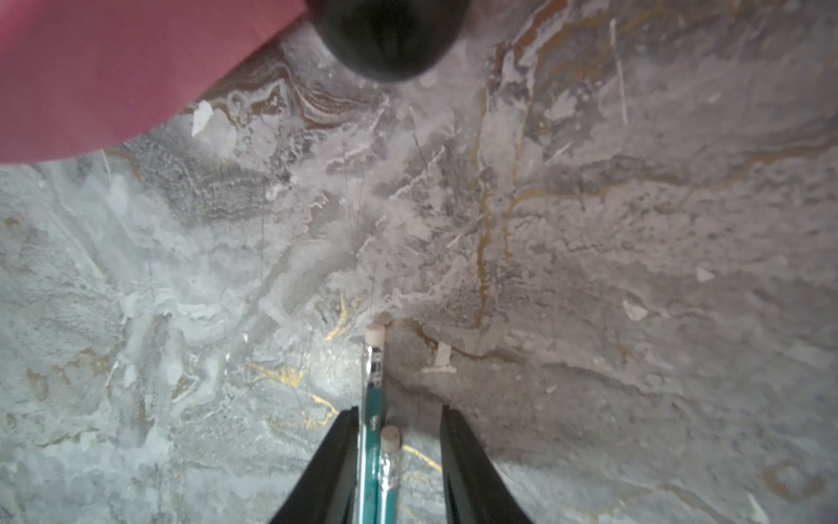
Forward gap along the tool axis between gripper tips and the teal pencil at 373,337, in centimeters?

1.7

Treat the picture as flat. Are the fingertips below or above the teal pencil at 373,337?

below

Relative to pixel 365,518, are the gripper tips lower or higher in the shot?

higher

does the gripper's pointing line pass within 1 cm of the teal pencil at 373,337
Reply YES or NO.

NO

